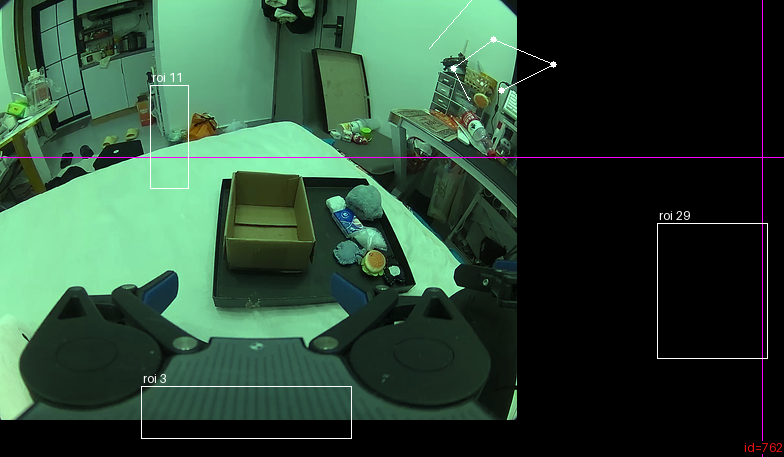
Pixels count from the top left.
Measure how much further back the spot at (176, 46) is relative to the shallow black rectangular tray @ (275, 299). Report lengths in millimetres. 838 mm
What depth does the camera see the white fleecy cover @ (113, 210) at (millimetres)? 555 mm
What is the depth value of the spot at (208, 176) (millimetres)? 664 mm
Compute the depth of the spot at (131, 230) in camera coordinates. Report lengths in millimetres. 508 mm
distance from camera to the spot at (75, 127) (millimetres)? 2129 mm
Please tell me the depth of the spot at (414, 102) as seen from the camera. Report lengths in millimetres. 804 mm
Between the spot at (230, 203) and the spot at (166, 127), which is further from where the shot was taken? The spot at (166, 127)
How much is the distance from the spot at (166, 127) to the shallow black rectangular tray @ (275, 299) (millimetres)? 1628 mm
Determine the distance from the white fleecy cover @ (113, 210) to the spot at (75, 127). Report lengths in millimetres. 2579 mm
